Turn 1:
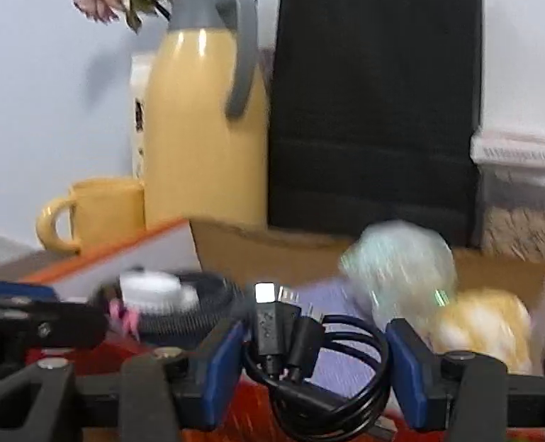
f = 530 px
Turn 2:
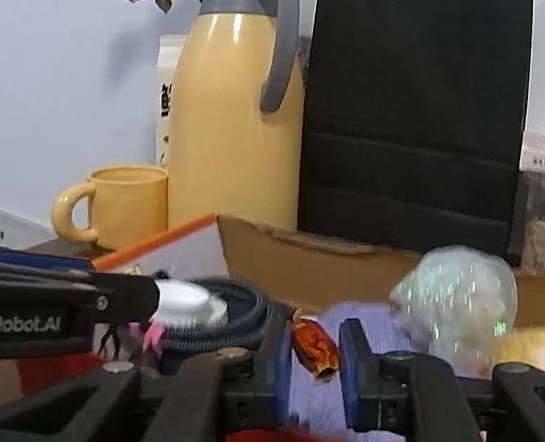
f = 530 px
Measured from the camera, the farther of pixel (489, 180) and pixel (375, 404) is pixel (489, 180).
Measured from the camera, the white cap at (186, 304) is 31 cm away.
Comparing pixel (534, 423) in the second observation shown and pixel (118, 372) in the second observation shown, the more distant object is pixel (118, 372) in the second observation shown.
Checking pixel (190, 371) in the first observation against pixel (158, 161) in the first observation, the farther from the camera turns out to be pixel (158, 161) in the first observation.
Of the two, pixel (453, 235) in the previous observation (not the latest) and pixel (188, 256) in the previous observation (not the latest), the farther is pixel (453, 235) in the previous observation (not the latest).
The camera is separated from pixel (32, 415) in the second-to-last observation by 7 cm.
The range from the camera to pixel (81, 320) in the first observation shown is 15 cm.
